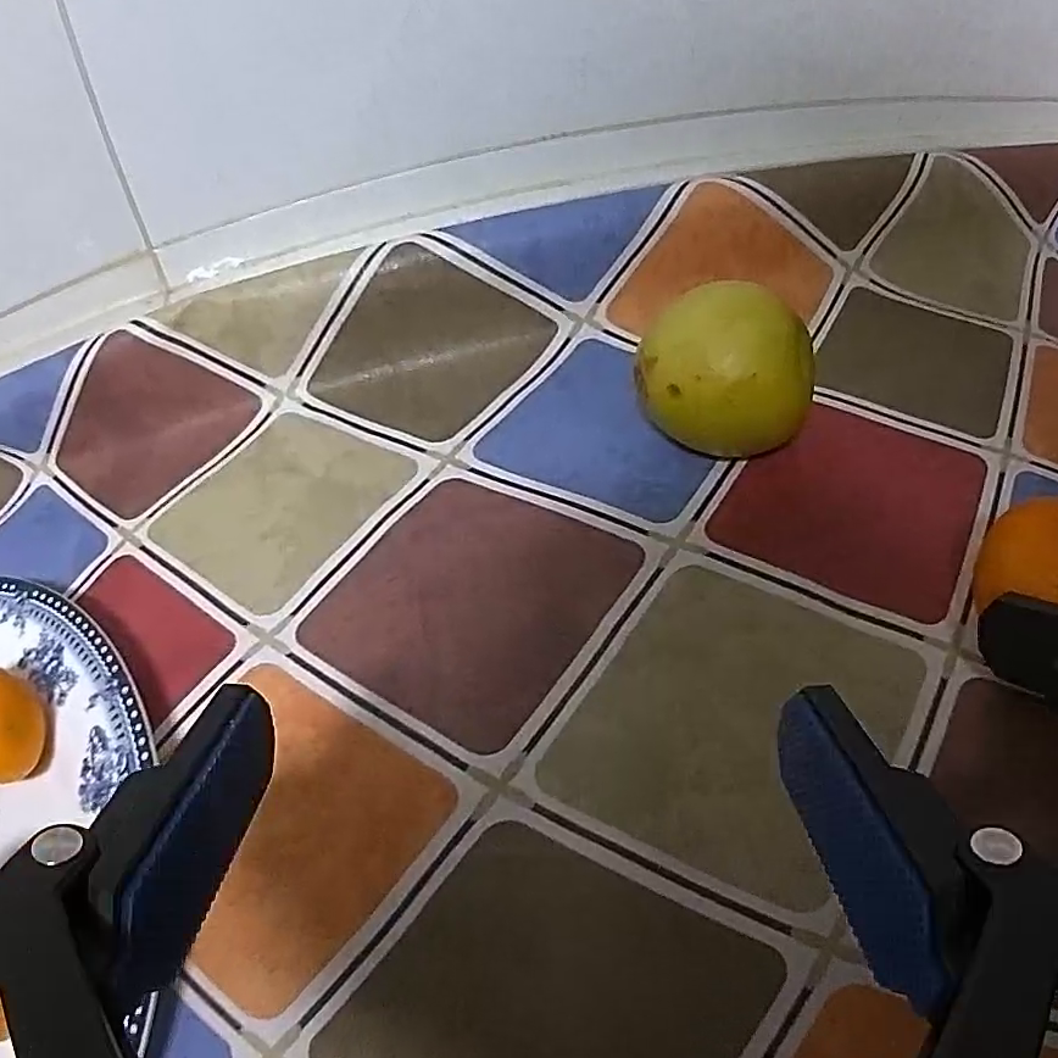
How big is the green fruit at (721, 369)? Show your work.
Actual size ≈ 4.7 cm
Edges: (634, 369), (812, 369)
Size in the image = 812 − 634 = 178 px
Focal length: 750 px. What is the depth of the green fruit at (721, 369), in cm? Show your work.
Distance = focal length × actual size ÷ size in the image = 750 × 4.7 ÷ 178 = 19.8 cm
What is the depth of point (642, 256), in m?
0.247
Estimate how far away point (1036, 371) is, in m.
0.215
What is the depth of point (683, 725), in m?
0.152
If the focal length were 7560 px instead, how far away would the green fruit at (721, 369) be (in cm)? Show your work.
Distance = focal length × actual size ÷ size in the image = 7560 × 4.7 ÷ 178 = 199.6 cm
